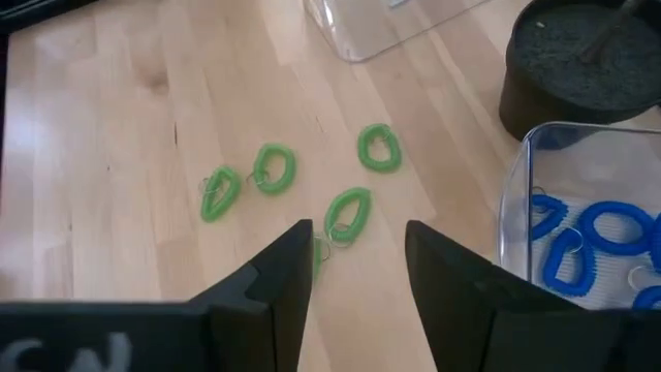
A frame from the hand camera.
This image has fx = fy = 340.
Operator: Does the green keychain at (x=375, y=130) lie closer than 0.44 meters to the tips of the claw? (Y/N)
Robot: Y
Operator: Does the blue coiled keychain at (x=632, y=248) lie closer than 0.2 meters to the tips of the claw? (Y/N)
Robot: N
